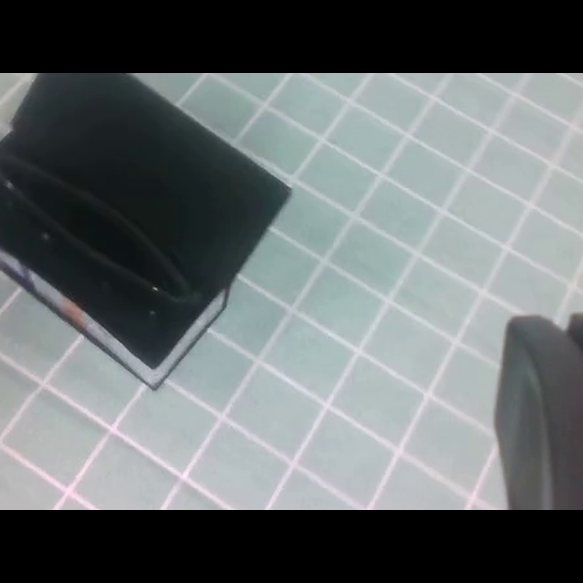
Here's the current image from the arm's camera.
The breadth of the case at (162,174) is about 16.4cm.
